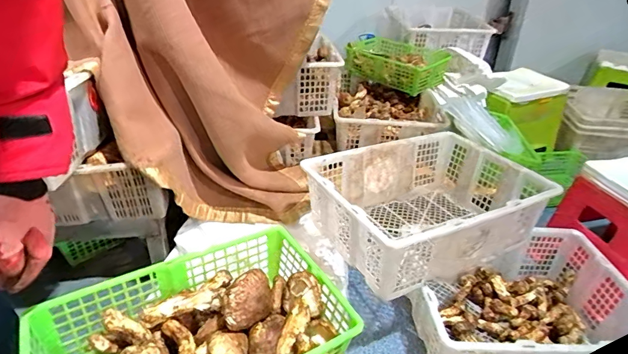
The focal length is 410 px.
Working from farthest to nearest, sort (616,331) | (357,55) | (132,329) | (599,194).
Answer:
1. (357,55)
2. (599,194)
3. (616,331)
4. (132,329)

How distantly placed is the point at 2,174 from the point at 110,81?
1.606 ft

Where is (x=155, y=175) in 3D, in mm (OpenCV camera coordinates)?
(-307, -3, 786)

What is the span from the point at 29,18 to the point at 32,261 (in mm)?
246

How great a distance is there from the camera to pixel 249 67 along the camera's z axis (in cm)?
102.3

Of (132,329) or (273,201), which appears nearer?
(132,329)

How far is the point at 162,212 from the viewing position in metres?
0.886

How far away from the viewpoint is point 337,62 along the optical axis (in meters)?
1.104

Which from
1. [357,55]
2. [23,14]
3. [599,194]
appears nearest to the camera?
[23,14]

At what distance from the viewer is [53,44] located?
37.2 centimetres

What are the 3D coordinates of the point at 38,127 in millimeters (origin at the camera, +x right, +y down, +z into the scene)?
(-255, -46, 375)

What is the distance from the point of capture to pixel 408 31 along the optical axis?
5.003ft

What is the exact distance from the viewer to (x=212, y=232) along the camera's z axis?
3.369ft

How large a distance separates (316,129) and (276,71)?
192 millimetres

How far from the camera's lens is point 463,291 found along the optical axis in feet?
3.363

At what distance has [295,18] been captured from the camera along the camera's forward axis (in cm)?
94.9

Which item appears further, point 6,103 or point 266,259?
point 266,259

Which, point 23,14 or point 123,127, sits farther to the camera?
point 123,127

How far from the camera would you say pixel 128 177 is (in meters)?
0.818

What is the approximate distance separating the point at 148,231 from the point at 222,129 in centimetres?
28.9

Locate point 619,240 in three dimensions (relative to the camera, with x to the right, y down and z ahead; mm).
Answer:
(762, 158, 1011)

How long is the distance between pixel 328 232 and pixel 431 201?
1.051 ft

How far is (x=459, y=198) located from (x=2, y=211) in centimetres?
102.1
